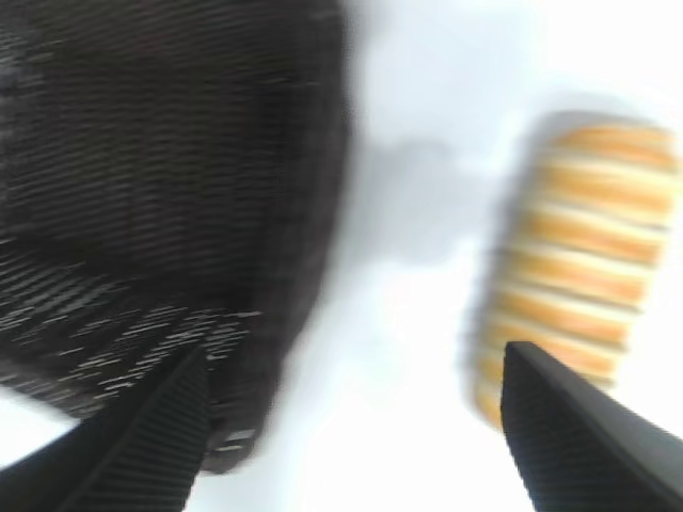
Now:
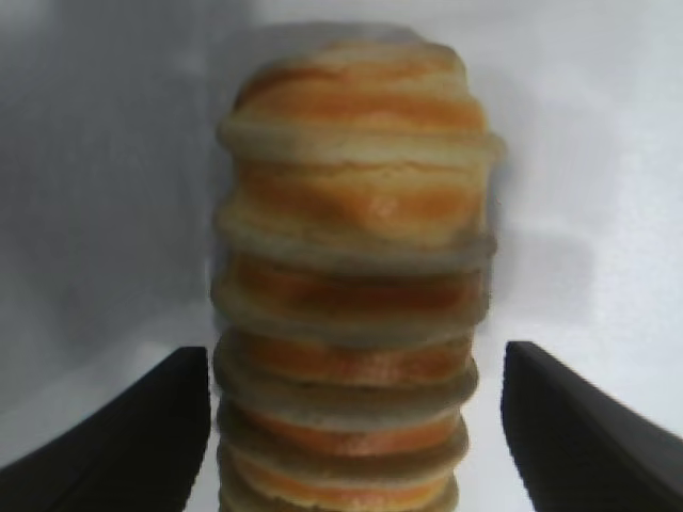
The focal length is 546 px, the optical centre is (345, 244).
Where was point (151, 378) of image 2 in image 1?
on the gripper
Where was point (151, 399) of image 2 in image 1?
on the gripper
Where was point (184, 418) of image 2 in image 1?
on the gripper
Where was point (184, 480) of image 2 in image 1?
on the gripper
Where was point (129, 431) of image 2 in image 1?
on the gripper
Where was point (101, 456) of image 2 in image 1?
on the gripper
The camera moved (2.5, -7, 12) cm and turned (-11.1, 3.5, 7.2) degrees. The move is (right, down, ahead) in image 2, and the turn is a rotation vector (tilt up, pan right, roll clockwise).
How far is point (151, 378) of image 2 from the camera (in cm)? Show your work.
Same point in image 1: it moves with the camera, so can't triangulate
Depth by eye: about 10.1 cm
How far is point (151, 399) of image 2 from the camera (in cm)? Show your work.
Same point in image 1: it moves with the camera, so can't triangulate
Depth by eye: about 9.3 cm
